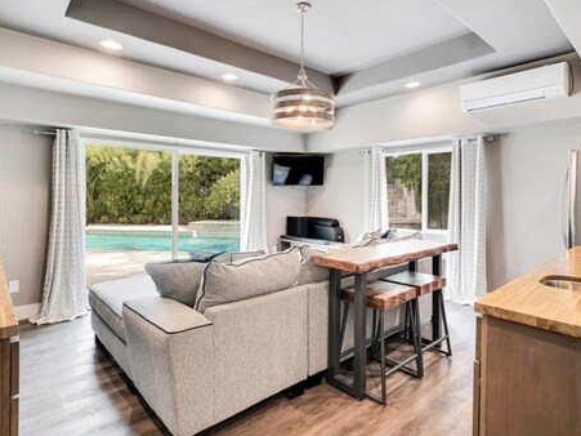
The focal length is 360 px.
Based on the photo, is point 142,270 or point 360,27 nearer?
point 360,27

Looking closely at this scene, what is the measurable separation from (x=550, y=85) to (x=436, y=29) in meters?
1.16

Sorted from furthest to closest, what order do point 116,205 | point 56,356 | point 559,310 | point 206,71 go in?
point 116,205
point 206,71
point 56,356
point 559,310

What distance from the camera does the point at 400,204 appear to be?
5.40 metres

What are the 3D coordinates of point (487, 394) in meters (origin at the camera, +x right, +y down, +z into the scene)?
(0.72, 0.64, 1.36)

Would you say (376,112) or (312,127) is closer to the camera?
(312,127)

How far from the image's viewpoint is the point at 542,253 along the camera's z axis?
3983 mm

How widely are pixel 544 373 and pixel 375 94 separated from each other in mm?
3943

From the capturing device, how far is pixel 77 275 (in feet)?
13.2

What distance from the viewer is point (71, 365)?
2910mm

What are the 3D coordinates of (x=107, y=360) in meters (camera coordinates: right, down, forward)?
(-1.50, 1.16, 3.01)

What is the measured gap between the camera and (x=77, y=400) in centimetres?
244

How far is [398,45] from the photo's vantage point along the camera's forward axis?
11.8 feet

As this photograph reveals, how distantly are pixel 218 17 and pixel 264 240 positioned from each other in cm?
353

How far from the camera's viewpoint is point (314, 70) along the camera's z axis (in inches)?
171

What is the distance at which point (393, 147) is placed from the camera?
17.0 feet

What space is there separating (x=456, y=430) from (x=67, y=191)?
4.09 m

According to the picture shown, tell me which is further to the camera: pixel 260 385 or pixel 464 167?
pixel 464 167

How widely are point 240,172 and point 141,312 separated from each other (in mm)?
3970

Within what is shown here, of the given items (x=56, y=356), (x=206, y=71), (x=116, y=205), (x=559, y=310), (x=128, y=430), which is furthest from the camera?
(x=116, y=205)

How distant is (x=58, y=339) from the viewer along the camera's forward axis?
3.41 m

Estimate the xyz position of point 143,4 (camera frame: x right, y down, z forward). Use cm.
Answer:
(-120, -174, 282)

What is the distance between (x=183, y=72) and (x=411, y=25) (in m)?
2.35
